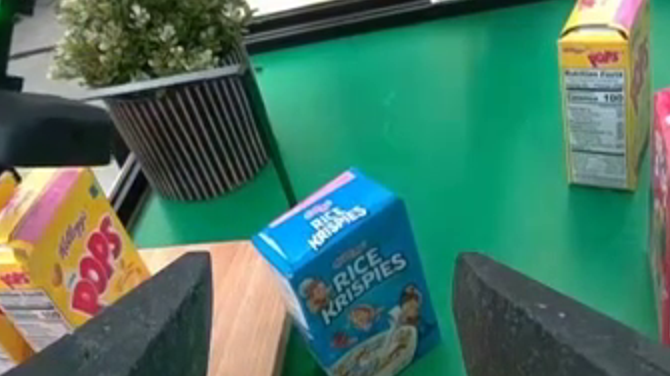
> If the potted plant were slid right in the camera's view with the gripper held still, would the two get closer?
Yes
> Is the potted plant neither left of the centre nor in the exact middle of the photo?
No
